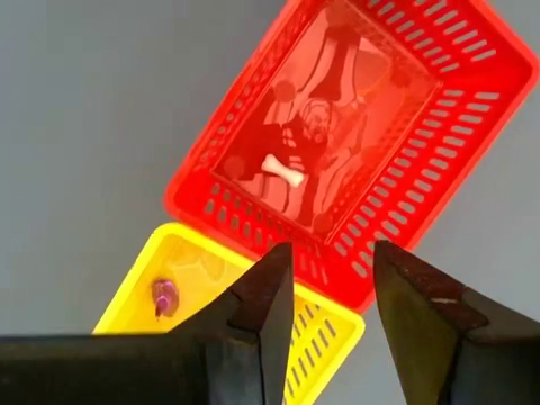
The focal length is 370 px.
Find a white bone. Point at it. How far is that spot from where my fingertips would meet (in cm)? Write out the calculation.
Where the fingertips would meet: at (331, 264), depth ≈ 10.9 cm
White bone: at (280, 170), depth ≈ 21.0 cm
Ahead = object depth - fingertip depth = 21.0 - 10.9 = 10.1 cm
Right of the fingertips ≈ -2.0 cm
Down from the fingertips ≈ -3.7 cm
Distance = sqrt(ahead^2 + right^2 + down^2) = sqrt(10.1^2 + (-2.0)^2 + (-3.7)^2) = 10.9 cm
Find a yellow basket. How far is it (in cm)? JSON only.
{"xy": [192, 287], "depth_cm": 22.1}
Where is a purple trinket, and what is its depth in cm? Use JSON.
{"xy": [164, 297], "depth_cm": 21.5}
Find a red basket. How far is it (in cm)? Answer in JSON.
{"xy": [354, 146], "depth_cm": 21.9}
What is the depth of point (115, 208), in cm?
20.4
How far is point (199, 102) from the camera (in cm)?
19.9
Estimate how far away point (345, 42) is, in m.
0.203
